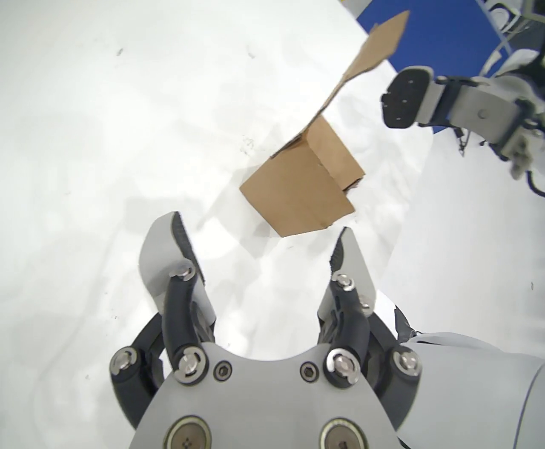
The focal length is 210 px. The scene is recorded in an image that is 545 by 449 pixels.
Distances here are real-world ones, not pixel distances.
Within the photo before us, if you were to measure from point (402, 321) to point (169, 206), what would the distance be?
0.980 meters

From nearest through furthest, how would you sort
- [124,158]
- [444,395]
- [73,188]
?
[73,188]
[124,158]
[444,395]

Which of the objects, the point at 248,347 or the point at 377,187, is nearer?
the point at 248,347

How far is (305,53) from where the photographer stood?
0.312 m

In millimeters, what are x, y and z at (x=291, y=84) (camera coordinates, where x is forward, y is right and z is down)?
(291, 38, -212)

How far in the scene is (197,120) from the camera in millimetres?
225

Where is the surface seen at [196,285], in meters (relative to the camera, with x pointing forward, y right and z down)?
(0.085, -0.029, 0.024)

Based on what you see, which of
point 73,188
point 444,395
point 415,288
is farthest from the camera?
point 415,288

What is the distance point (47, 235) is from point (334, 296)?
0.222 meters

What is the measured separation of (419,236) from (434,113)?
1663 mm

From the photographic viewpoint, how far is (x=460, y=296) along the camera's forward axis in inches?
66.34

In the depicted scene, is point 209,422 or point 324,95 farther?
point 324,95

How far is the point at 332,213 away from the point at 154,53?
261 millimetres

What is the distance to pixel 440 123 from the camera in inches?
7.93

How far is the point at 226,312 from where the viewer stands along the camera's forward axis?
21.1cm

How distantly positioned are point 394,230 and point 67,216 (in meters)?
0.434

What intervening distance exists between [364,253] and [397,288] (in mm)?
1314

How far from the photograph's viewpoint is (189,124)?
0.220 metres

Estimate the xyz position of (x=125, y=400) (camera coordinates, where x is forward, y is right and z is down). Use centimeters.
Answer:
(6.0, -4.4, 5.4)

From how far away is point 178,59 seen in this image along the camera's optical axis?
224 millimetres

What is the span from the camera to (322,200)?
0.172 m

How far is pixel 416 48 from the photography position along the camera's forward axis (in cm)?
71.8

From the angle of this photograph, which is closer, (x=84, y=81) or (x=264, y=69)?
(x=84, y=81)
